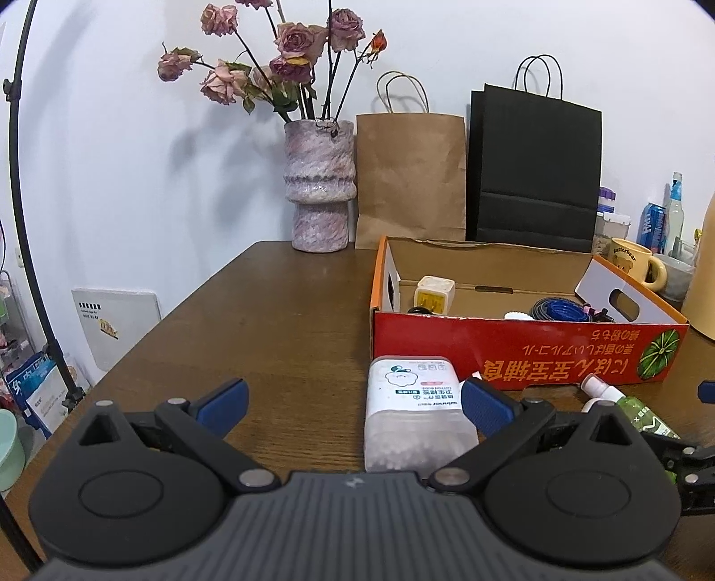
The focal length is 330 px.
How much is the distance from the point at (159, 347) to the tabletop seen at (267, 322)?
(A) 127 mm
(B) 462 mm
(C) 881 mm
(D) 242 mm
(A) 127 mm
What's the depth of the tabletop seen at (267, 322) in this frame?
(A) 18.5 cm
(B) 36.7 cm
(B) 36.7 cm
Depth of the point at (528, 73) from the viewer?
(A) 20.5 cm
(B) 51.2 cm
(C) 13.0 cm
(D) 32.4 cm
(B) 51.2 cm
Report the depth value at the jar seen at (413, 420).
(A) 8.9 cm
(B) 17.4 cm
(B) 17.4 cm
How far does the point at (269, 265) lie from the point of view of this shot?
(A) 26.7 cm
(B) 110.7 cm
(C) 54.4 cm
(C) 54.4 cm
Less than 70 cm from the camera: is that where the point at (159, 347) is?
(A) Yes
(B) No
(A) Yes
